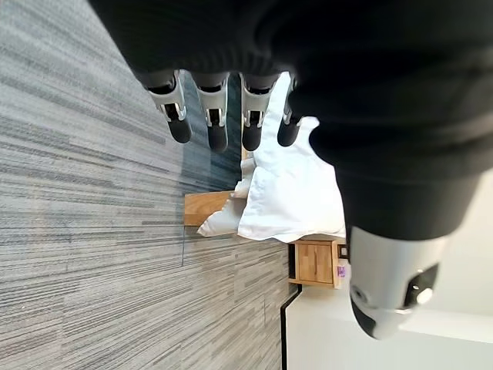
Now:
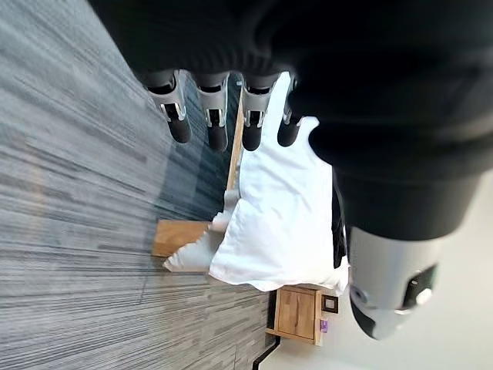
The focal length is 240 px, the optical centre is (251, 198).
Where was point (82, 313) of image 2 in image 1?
[141, 277]
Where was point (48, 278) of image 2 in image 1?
[110, 252]
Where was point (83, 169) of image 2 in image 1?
[117, 158]
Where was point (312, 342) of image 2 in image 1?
[331, 286]
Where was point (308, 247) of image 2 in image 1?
[321, 200]
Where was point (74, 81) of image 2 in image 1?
[92, 78]
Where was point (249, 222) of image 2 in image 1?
[267, 186]
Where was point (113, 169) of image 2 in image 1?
[140, 154]
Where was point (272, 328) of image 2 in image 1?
[294, 278]
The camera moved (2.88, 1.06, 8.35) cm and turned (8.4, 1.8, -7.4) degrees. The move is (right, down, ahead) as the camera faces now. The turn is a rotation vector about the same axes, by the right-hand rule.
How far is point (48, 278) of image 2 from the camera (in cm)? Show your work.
Match in image 1: (110, 252)
Lens distortion: small
Corrected for the turn = (110, 252) rotated by (-8.4, -1.8, 7.4) degrees = (85, 271)
Shift in x = 85 - 48 = 37 px
Pixels from centre = 85 - 251 = -166 px
Depth = (focal length * move right - pixels from centre * move ahead) / shift = (240 * 2.88 - (-166) * 8.35) / 37 = (691.2 - (-1386.1)) / 37 = 2077.3 / 37 = 56.1 cm
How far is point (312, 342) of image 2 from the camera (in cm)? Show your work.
Match in image 1: (331, 286)
Lens distortion: small
Corrected for the turn = (331, 286) rotated by (-8.4, -1.8, 7.4) degrees = (313, 337)
Shift in y = 337 - 342 = -5 px, too small to triangulate
Depth by eye ≈ 159.8 cm
